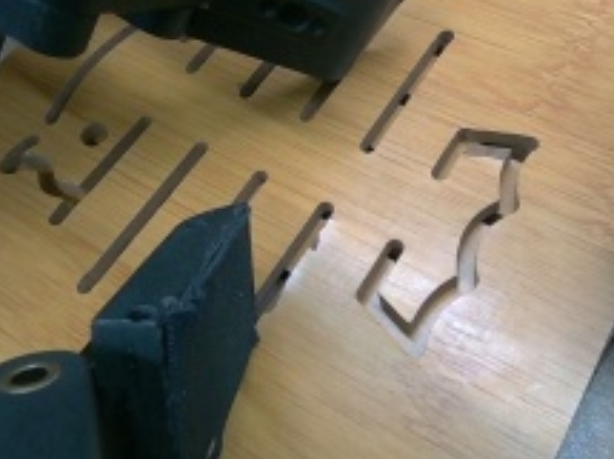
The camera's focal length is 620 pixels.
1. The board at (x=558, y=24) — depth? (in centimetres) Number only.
12.4
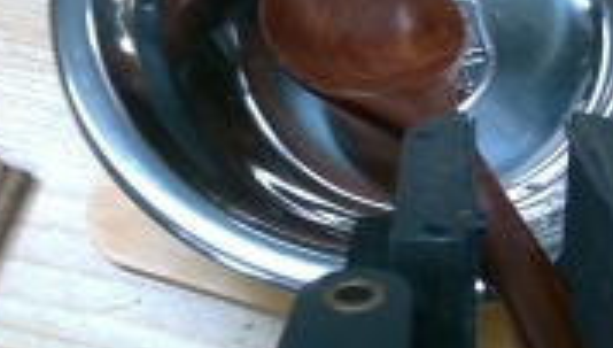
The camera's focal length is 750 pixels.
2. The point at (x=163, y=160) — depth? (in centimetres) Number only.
13.0
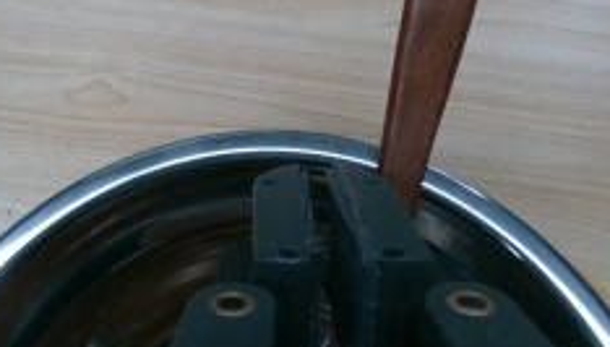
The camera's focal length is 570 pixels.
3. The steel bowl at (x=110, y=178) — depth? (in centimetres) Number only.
11.5
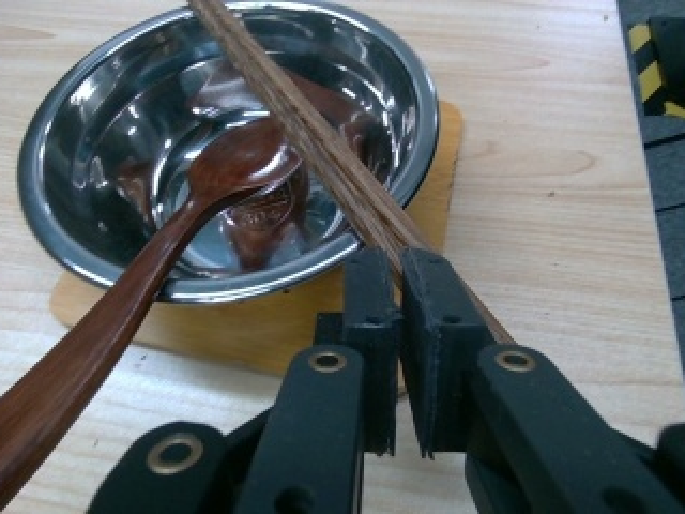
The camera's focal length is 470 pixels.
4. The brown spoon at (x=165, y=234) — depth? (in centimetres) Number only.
12.6
